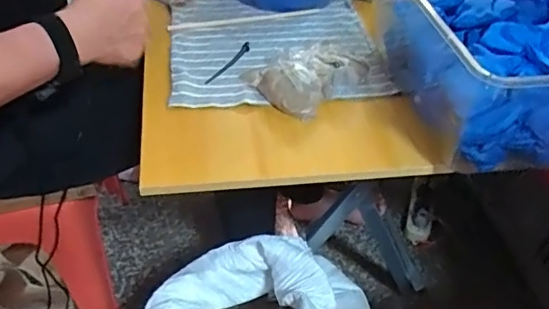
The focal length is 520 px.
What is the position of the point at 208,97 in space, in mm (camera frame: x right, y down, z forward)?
(-80, -69, 632)

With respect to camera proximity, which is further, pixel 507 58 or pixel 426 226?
pixel 426 226

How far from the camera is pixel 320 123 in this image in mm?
623

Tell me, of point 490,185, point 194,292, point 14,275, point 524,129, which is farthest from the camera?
point 490,185

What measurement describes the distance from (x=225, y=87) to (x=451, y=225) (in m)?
0.763

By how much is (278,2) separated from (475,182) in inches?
25.23

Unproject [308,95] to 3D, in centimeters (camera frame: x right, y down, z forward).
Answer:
(4.0, -7.1, 62.0)

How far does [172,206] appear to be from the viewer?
121.5 centimetres

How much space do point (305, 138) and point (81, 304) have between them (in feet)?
2.069

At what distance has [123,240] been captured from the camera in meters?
1.168

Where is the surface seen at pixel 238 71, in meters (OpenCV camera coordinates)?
(-0.048, -0.110, 0.690)

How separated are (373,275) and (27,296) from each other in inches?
28.38

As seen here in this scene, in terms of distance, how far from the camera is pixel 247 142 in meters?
0.599

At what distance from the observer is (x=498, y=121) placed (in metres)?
0.521

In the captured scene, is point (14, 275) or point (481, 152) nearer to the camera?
point (481, 152)

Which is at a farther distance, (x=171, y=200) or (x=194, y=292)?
(x=171, y=200)

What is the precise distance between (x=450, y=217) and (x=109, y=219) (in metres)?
0.794

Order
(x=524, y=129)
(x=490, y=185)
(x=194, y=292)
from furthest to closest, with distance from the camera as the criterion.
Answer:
(x=490, y=185) > (x=194, y=292) > (x=524, y=129)

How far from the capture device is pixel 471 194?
1.200 metres

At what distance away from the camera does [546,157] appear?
0.569 meters

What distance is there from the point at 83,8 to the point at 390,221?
858mm

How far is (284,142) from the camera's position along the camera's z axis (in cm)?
60.7

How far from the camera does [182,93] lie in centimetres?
63.6
